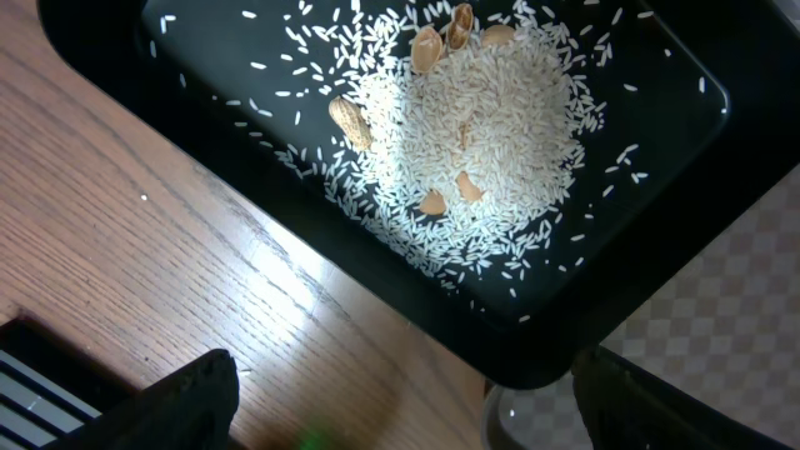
Give the two-axis move, ignoring depth, that centers the gripper on the black tray at (723, 155). (in meters) Just the number. Positive means left and up. (-0.155, +0.017)
Tool tip moves 0.06 m along its heading. Still short of the black tray at (723, 155) afterwards? yes
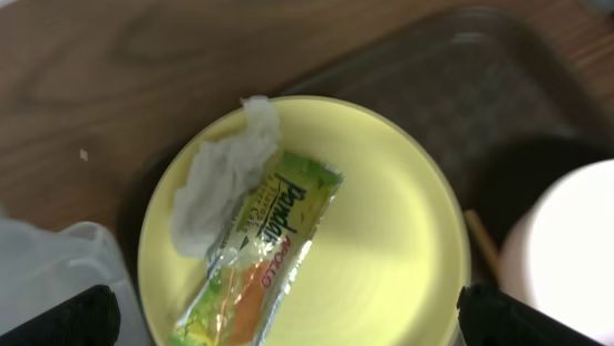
Give the two-axis move, ignoring depth, that centers the gripper on the round yellow plate at (367, 320). (in meters) Just the number. Count left and up as positive. (-0.046, -0.093)
Tool tip moves 0.06 m along its heading. Still short of the round yellow plate at (367, 320) afterwards? yes
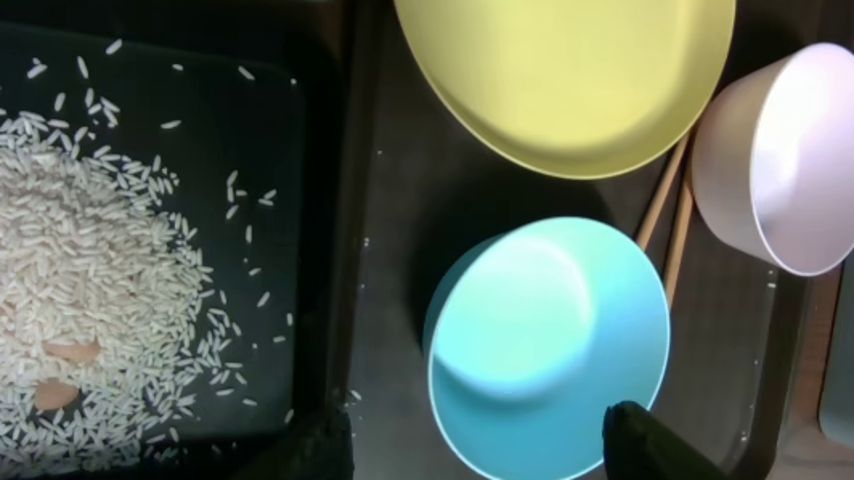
Give the two-axis move, ignoring depth, that centers the gripper on the round yellow plate at (569, 44). (in meters) Just the number. Use signs: + is left and up. (-0.047, +0.048)
Tool tip moves 0.3 m along its heading. Still short of the round yellow plate at (569, 44) afterwards? no
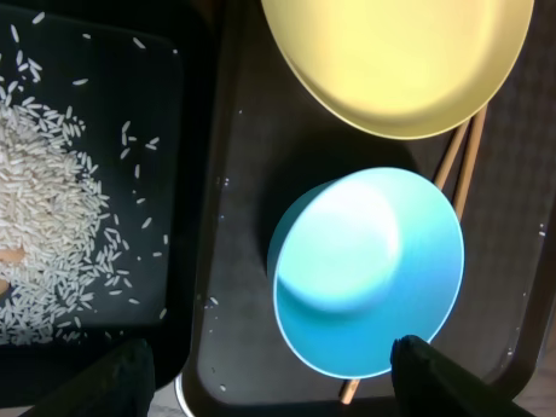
Give the two-axis move, ignoring depth, that centers the gripper on the black tray at (150, 86). (in meters) Just the number. Count left and up as positive. (+0.062, +0.044)
Tool tip moves 0.08 m along its heading. Still short of the light blue bowl at (365, 255) afterwards? yes
